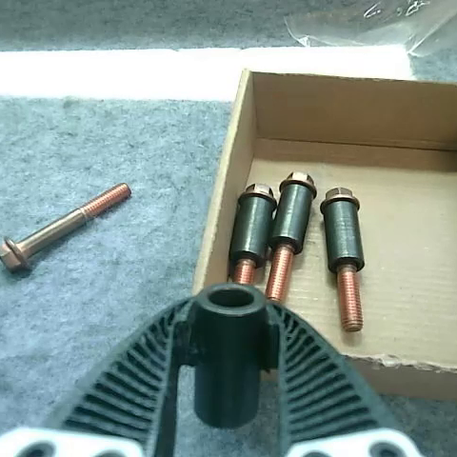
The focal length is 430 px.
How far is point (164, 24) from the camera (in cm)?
35.5
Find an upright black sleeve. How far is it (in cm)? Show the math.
Pixel: (226, 362)
Endpoints: (233, 284), (233, 427)
Apparent size = 427 − 284 = 143 px
True size ≈ 4.0 cm
Distance = focal length × true size ÷ apparent size = 430 × 4.0 ÷ 143 = 12.0 cm
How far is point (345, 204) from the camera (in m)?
0.221
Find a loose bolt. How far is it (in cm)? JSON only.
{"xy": [61, 229], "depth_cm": 22.9}
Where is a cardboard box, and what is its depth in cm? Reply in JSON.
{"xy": [222, 190], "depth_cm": 18.6}
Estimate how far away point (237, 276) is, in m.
0.206
